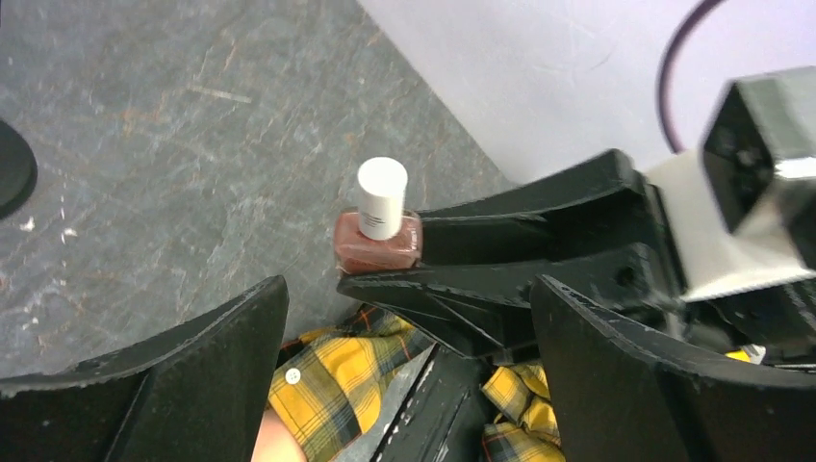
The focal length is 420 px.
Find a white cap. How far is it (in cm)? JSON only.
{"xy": [381, 173], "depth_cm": 13.6}
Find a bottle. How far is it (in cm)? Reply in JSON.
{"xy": [378, 230], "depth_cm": 15.2}
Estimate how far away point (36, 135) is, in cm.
34.5
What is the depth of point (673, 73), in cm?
62.0
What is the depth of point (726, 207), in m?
0.15
